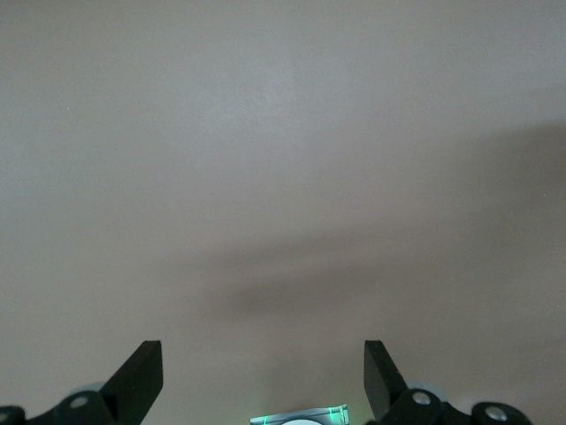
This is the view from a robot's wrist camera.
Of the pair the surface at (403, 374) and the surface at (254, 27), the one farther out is the surface at (403, 374).
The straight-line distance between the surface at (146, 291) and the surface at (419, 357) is 21.1 inches.
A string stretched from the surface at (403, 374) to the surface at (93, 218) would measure 25.7 inches.
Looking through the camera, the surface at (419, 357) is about 26.1 inches away.
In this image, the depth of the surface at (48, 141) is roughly 22.7 inches.
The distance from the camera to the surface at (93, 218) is 23.7 inches.
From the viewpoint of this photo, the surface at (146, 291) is 24.7 inches away.
